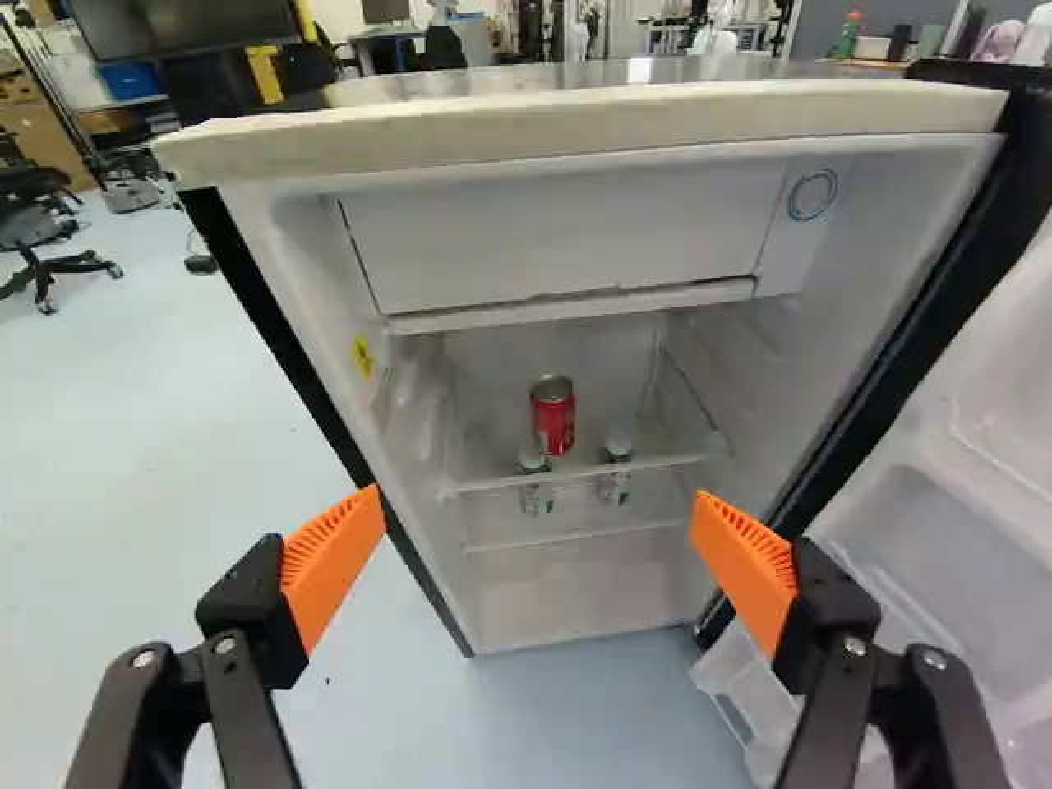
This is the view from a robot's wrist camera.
What's the distance to the open fridge at (577, 145) from the camera position, in centimetres? Digits only. 19.6
How wide should I open the fingers to get around the red can at (553, 415), in centimetres? Digits only. 5.6
What is the distance between the camera and the red can at (553, 415), in centimetres? Digits only. 49.8
